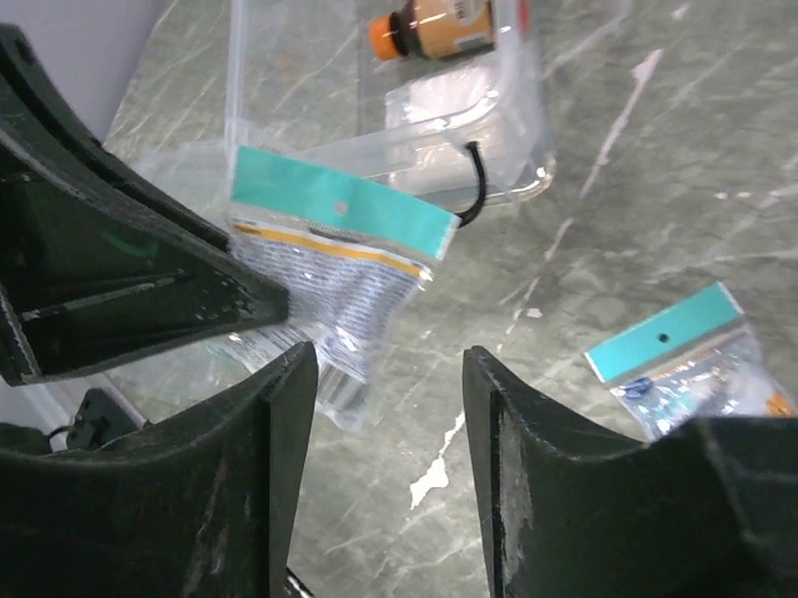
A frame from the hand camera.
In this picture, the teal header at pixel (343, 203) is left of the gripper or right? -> left
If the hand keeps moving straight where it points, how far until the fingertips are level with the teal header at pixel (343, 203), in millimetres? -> ~50 mm
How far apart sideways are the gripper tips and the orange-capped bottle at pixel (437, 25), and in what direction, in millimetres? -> right 21 mm
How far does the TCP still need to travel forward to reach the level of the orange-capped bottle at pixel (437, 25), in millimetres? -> ~256 mm
